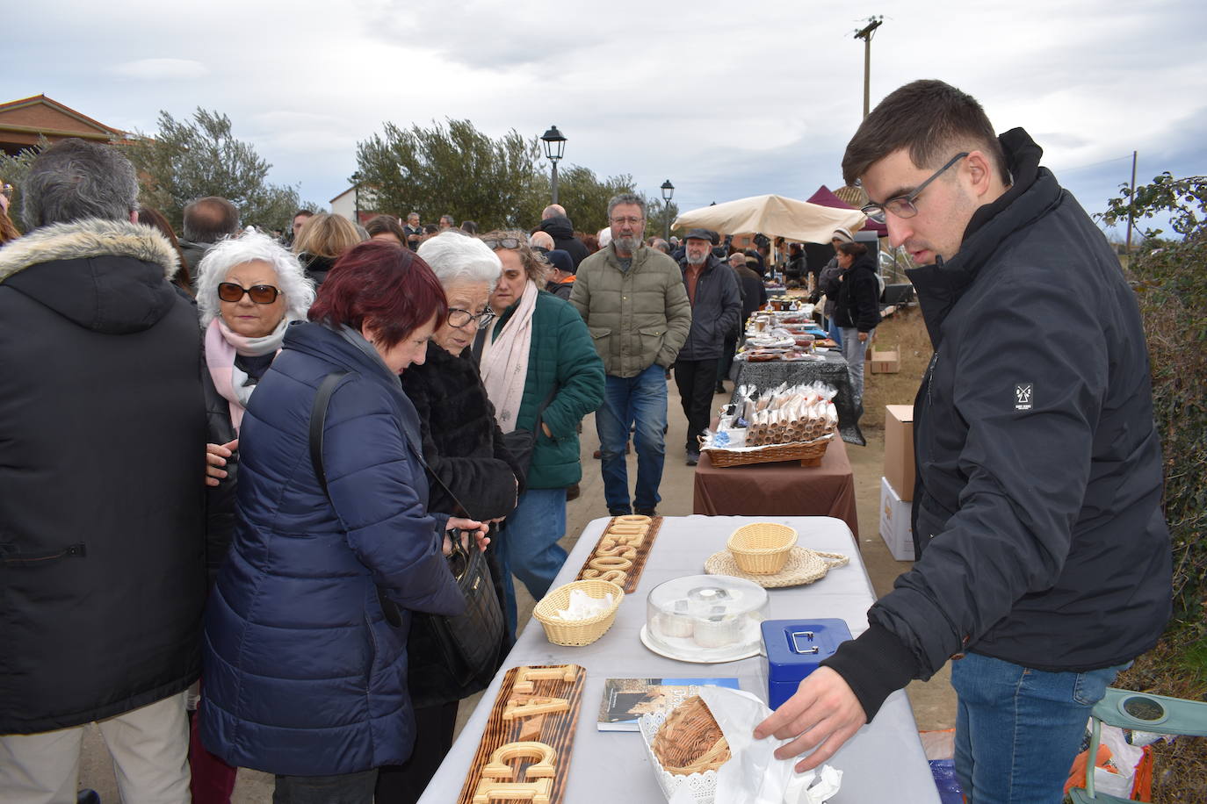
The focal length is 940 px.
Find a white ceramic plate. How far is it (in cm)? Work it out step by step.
Position in the image: (701, 652)
Edge pixels: (641, 642), (761, 652)
Apparent size = √((761 - 641)² + (652 - 642)²) = 120 px
Real size ≈ 24.4 cm
Depth = focal length × real size / apparent size = 940 × 24.4 / 120 = 191.1 cm
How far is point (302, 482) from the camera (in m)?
1.87
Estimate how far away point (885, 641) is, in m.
1.34
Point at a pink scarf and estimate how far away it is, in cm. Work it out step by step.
Position in the image: (510, 362)
Edge pixels: (499, 428), (529, 280)
Apparent size = √((529 - 499)² + (428 - 280)²) = 151 px
Real size ≈ 51.3 cm
Depth = focal length × real size / apparent size = 940 × 51.3 / 151 = 319.4 cm
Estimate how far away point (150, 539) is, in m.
2.02
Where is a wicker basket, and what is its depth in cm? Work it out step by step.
Position in the image: (774, 454)
Edge pixels: (709, 458), (828, 446)
Apparent size = √((828 - 709)² + (458 - 446)²) = 120 px
Real size ≈ 47.5 cm
Depth = focal length × real size / apparent size = 940 × 47.5 / 120 = 372.1 cm
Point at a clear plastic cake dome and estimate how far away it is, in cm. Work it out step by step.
Position in the image: (706, 617)
Edge pixels: (646, 620), (767, 613)
Apparent size = √((767 - 646)² + (620 - 613)²) = 121 px
Real size ≈ 25.6 cm
Depth = focal length × real size / apparent size = 940 × 25.6 / 121 = 198.9 cm
